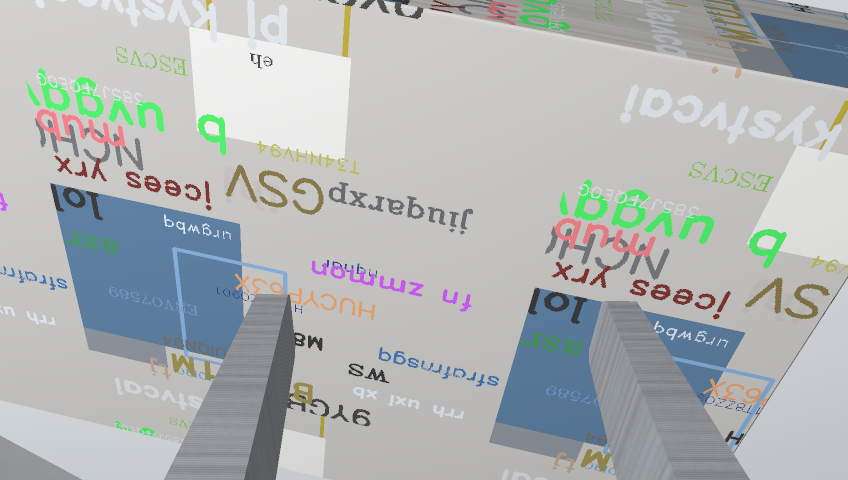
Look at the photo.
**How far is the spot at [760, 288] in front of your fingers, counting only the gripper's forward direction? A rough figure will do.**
about 1 inch

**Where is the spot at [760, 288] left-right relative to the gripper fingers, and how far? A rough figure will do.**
right by 3 inches

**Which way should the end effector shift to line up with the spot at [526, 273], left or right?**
right

